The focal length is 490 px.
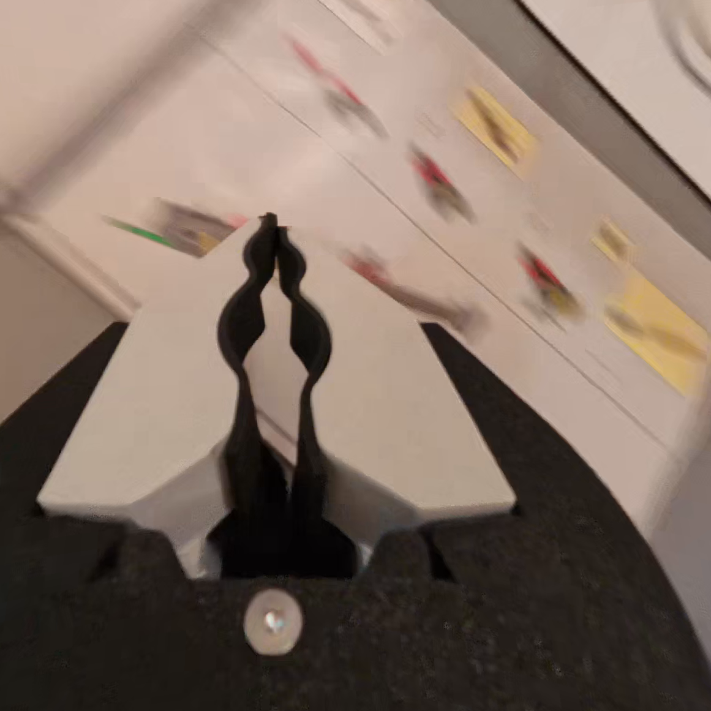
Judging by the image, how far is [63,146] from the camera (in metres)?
0.154

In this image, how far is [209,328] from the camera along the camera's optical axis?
0.299 feet

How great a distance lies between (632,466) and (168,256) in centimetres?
21.2

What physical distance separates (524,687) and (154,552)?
0.040 m

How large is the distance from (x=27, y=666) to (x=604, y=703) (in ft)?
0.173

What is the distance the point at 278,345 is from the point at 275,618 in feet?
0.458

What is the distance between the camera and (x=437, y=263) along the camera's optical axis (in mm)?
212

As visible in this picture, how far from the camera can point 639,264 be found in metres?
0.244

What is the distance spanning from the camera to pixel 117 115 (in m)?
0.164

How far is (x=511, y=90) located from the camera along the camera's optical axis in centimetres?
22.4

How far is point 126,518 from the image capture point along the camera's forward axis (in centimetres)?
6.3

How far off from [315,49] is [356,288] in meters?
0.145

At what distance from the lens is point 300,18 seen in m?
0.190

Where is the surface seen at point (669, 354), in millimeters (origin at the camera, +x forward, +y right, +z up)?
(247, 137, 4)

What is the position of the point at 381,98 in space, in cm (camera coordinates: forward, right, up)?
(20.3, 1.1, 11.2)

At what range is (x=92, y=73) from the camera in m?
0.155

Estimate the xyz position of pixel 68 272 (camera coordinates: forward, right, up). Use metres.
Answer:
(0.167, -0.107, 0.031)
